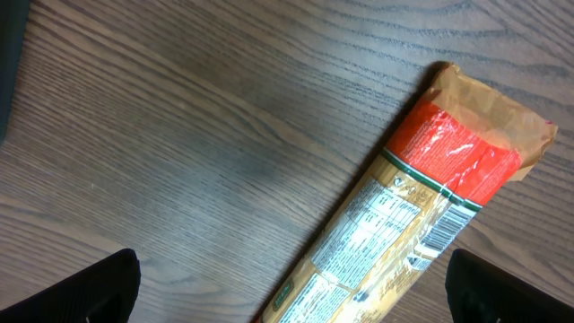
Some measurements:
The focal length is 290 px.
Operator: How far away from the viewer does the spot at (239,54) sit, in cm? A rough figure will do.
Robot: 20 centimeters or so.
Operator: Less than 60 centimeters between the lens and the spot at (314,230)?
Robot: Yep
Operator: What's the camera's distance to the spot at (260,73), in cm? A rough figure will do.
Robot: Approximately 20 centimeters.
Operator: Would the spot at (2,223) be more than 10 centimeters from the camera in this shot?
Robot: Yep
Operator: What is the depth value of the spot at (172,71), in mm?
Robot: That's 199 millimeters.
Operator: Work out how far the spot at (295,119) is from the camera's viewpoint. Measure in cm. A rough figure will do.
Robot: I'd estimate 21 centimeters.
